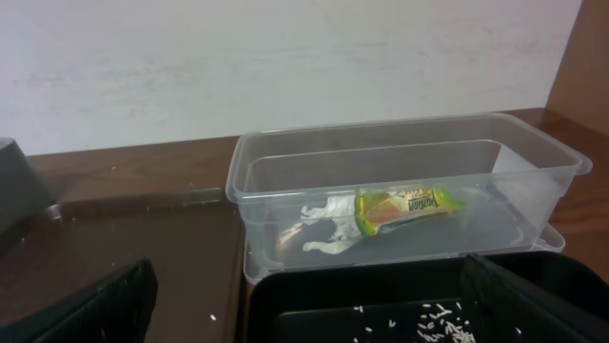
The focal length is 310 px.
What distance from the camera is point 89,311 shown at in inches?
2.65

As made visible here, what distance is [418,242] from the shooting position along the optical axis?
0.972 feet

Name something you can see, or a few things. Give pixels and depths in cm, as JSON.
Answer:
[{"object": "black tray", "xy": [381, 277], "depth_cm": 26.2}, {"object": "tub", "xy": [286, 162], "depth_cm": 36.6}, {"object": "wrapper", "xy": [404, 204], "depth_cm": 27.2}]

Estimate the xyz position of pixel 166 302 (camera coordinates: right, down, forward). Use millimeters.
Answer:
(-125, 123, 285)

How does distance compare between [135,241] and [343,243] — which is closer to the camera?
[343,243]

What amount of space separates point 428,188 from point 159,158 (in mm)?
462

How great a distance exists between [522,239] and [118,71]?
2.096 feet

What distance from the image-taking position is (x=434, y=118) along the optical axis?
362 mm

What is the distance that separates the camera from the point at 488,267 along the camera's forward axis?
80 millimetres

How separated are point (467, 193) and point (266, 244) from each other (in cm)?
18.5

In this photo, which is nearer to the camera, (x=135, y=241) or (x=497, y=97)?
(x=135, y=241)

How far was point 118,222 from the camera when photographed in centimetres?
39.3

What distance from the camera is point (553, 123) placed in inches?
22.54

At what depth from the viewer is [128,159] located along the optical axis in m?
0.552

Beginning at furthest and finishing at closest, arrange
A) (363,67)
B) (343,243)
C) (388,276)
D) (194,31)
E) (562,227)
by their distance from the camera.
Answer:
(363,67) → (194,31) → (562,227) → (343,243) → (388,276)

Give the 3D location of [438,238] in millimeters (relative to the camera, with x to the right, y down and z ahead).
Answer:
(131, 66, 295)

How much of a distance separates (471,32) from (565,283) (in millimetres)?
463

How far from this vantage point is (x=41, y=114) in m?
0.566
